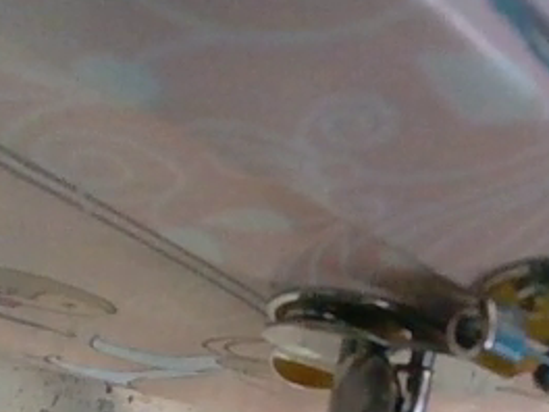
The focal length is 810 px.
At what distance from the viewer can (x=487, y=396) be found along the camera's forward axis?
9.1 cm

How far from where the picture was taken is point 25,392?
13.9cm

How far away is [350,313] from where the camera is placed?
6.7cm

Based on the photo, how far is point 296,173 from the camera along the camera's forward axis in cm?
5.0

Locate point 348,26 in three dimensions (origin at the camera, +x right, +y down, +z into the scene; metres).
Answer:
(0.003, -0.008, 0.038)

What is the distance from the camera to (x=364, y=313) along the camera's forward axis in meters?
0.066

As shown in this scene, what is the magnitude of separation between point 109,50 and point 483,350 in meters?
0.034

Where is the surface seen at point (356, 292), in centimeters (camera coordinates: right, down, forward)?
(0.7, 0.7, 6.6)

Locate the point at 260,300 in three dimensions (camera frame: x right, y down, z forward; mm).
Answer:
(-1, 9, 76)

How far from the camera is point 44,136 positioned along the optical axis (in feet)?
0.181

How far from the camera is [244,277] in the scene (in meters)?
0.071

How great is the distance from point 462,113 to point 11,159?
0.034m

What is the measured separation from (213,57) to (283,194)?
0.044 ft

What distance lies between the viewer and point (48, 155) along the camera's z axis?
0.189 feet

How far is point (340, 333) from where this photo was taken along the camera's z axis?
0.068 meters

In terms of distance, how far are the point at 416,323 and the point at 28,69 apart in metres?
0.035
